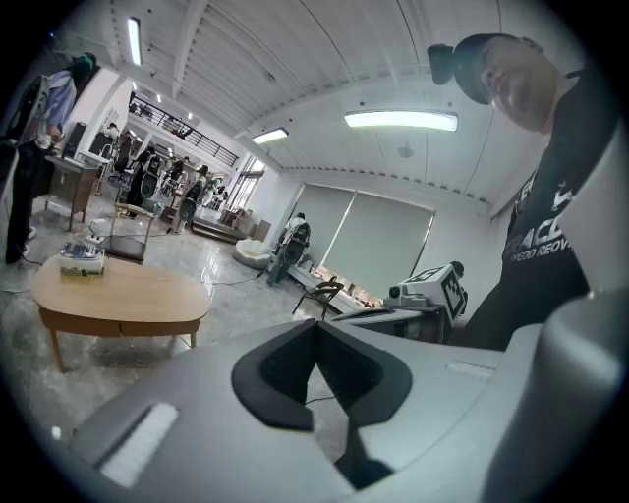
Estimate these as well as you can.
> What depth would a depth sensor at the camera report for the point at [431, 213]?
Roughly 2.42 m from the viewpoint.
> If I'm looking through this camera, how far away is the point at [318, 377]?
Maybe 1.16 m.
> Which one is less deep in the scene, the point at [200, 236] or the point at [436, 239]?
The point at [436, 239] is nearer the lens.
